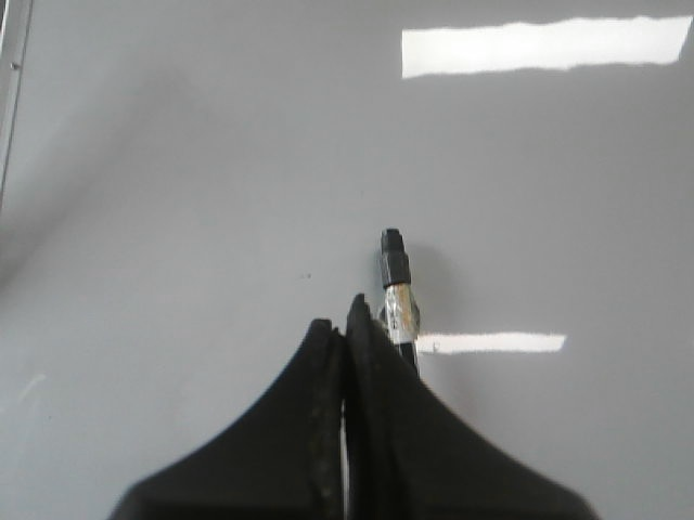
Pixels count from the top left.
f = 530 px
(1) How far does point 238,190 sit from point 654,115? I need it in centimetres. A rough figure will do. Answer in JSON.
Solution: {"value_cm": 33}
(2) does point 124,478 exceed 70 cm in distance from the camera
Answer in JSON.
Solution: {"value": false}
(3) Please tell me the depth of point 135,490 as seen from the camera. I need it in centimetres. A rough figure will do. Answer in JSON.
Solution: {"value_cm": 6}
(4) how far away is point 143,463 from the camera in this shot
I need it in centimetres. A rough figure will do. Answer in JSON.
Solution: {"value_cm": 35}
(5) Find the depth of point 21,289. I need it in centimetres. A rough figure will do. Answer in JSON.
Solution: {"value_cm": 38}
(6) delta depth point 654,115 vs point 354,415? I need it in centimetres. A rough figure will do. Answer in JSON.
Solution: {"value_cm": 32}
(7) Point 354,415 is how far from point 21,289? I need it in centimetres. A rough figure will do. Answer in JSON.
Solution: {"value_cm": 36}
